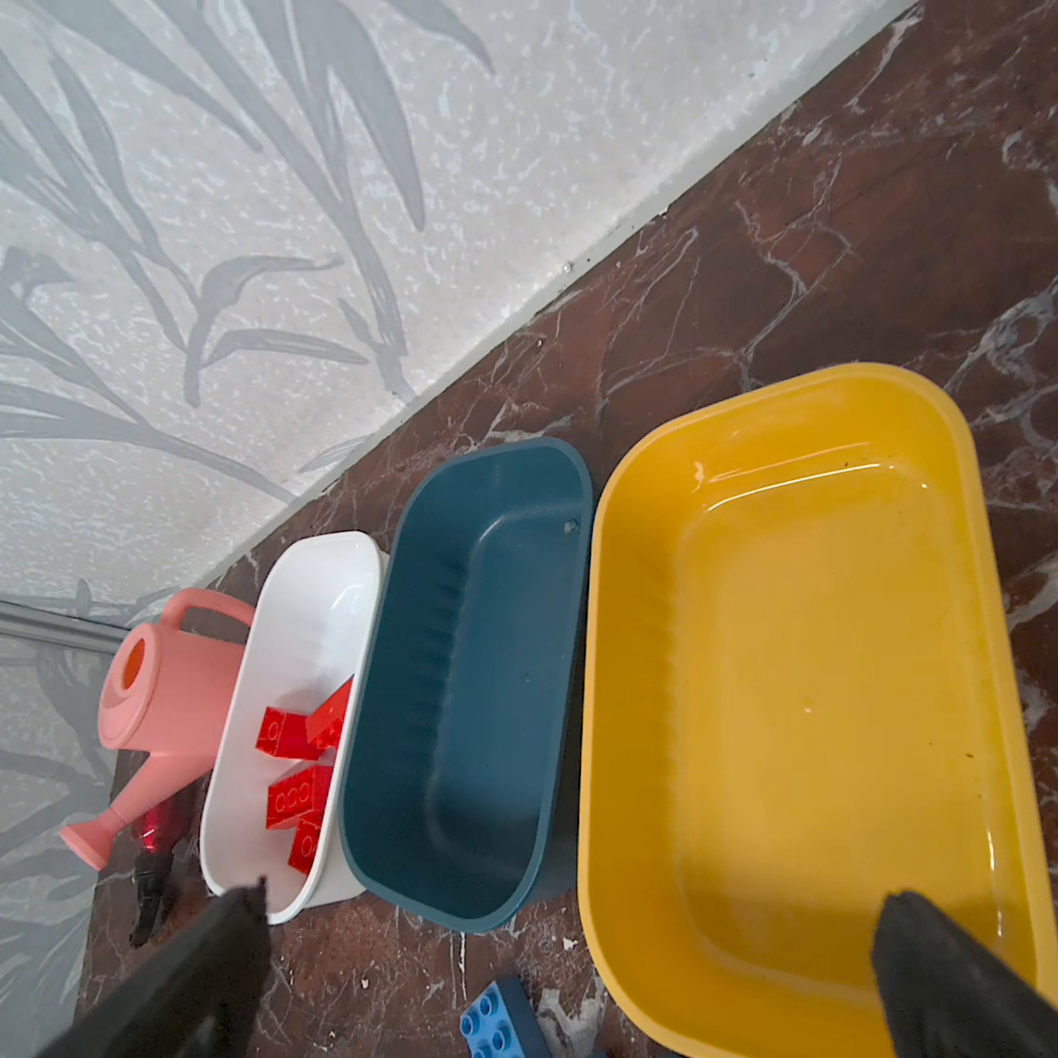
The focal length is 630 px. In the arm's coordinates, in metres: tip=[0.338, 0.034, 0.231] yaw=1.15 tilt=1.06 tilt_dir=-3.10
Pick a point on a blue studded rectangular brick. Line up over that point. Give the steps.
Blue studded rectangular brick: at (507, 1051)
Going straight down, the gripper lands at: (893, 883)
Gap right in the picture: about -0.192 m
Gap up in the picture: about -0.074 m
Picture right, in the arm's axes = (cos(yaw), sin(yaw)) = (cos(1.15), sin(1.15)) = (0.408, 0.913)
Picture up, in the arm's axes = (-sin(yaw), cos(yaw)) = (-0.913, 0.408)
Move = gap right * picture right + gap up * picture up = -0.192 * (0.408, 0.913) + (-0.074) * (-0.913, 0.408) = (-0.011, -0.205) m
Target = tip + move = (0.338, 0.034) + (-0.011, -0.205) = (0.327, -0.171) m
Distance to move = sqrt((-0.011)^2 + (-0.205)^2) = 0.205 m
Lined up before moving (within 0.02 m)? 0.205 >= 0.02, so no
